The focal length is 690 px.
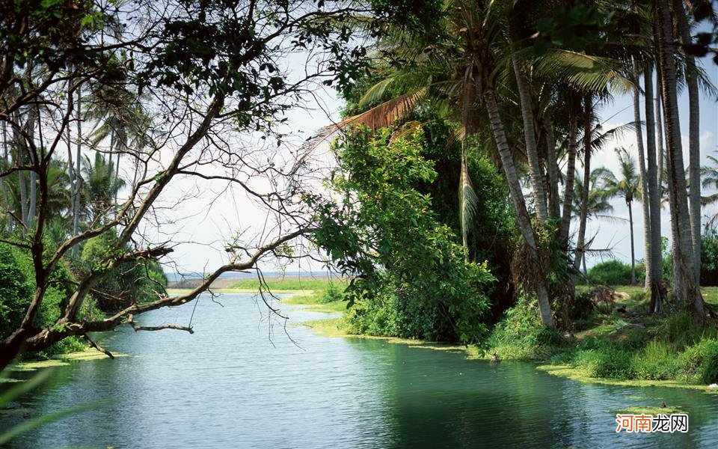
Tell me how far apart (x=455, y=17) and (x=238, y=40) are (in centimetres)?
937

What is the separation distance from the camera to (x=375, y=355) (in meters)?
19.9

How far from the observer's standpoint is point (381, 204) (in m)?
9.05

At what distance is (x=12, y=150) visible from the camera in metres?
11.3

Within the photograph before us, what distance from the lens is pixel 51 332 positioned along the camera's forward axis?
322 inches

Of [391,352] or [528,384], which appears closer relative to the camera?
[528,384]

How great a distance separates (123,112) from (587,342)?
11332mm

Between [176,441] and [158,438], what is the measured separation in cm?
42

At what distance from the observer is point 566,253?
18.5m

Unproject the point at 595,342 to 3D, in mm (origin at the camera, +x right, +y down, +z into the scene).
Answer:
(5239, 2607, 15375)

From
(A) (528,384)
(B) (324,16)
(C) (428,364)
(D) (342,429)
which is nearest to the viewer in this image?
(B) (324,16)

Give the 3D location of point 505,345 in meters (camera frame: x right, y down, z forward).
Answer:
(3.79, 3.12, 17.92)

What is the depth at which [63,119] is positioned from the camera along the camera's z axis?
7.23 metres

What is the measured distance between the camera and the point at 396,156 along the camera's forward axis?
9711mm

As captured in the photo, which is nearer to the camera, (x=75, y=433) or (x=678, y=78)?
(x=75, y=433)

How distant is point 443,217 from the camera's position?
71.1 feet

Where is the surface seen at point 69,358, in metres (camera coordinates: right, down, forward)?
(-8.02, 3.71, 19.28)

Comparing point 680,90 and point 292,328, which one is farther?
point 292,328

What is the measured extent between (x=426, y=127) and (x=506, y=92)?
2785 mm

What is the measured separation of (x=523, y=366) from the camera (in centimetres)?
1622

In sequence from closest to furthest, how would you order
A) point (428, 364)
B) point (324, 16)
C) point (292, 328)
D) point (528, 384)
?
point (324, 16)
point (528, 384)
point (428, 364)
point (292, 328)

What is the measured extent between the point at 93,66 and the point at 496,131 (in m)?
11.3

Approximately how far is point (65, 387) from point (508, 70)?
13379mm
